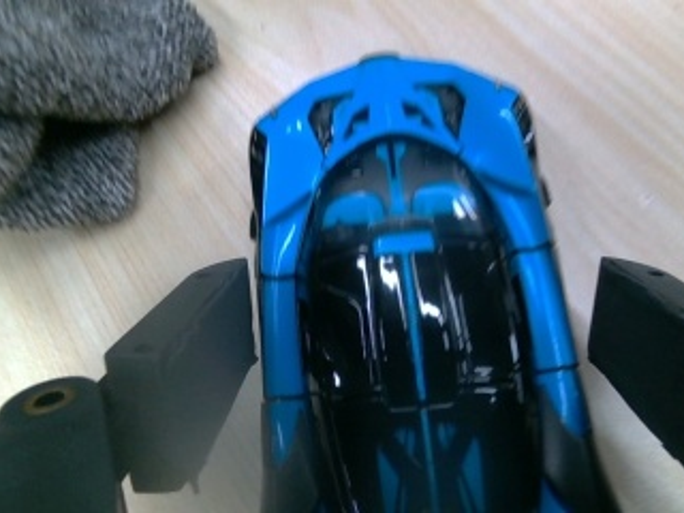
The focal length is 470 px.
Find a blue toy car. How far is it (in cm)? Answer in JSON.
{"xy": [424, 411], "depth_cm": 7.0}
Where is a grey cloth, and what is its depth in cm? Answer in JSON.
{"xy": [56, 69], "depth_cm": 11.0}
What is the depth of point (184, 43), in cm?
13.6
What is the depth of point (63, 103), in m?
0.115
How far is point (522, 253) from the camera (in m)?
0.095
